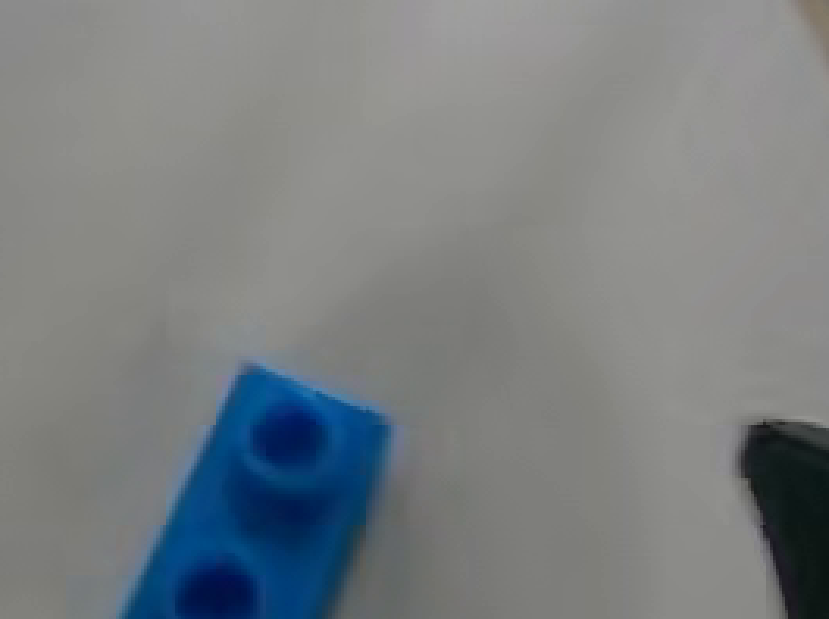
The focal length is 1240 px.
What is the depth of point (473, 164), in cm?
14.3
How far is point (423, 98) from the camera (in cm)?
14.8
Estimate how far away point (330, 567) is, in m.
0.12
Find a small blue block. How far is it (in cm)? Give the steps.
Position in the image: (251, 551)
Edge pixels: (171, 516), (339, 591)
Size in pixels = √((339 - 171)² + (591 - 516)²) = 184 px
Actual size ≈ 1.7 cm
Distance from the camera = focal length · actual size / size in pixels = 1240 · 1.7 / 184 = 11.5 cm
